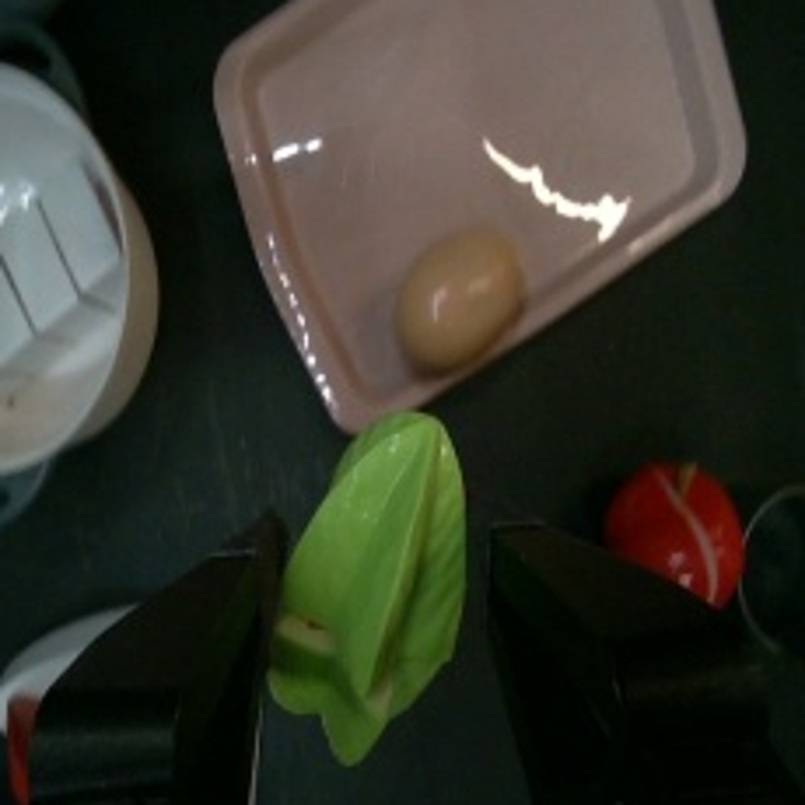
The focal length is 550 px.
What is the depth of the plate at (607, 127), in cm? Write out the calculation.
Actual size ~ 25.0 cm
Opposite edges: (254, 244), (723, 50)
Size in the image = sqrt((723 - 254)**2 + (244 - 50)**2) = 508 px
Depth = focal length * actual size / size in the image = 550 * 25.0 / 508 = 27.1 cm
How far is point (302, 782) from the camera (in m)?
0.293
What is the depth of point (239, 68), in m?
0.280
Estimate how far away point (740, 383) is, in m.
0.292
